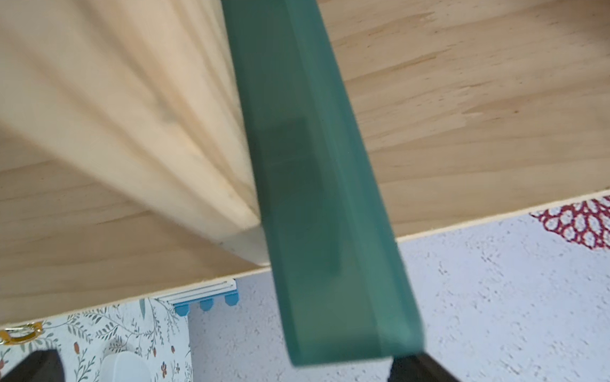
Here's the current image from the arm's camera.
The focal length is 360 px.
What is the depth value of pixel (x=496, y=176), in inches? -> Approximately 6.0 in.
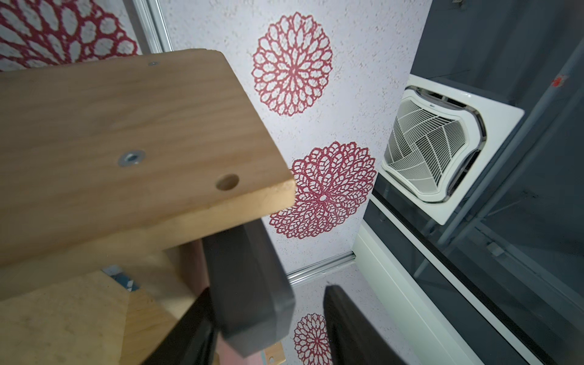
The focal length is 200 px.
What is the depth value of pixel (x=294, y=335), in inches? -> Approximately 29.5 in.
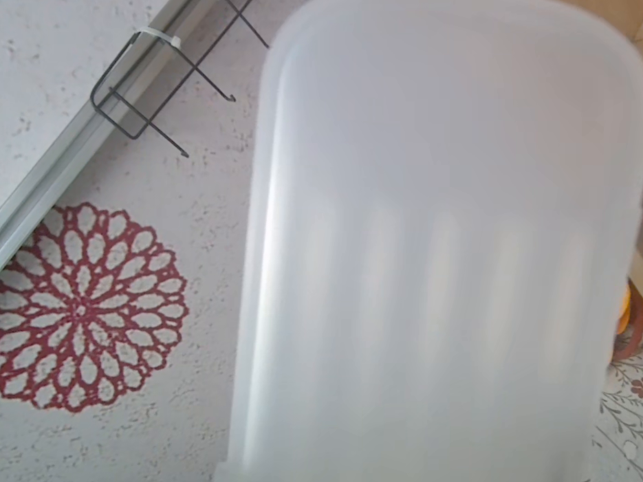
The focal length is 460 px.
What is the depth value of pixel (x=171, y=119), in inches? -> Approximately 19.6 in.
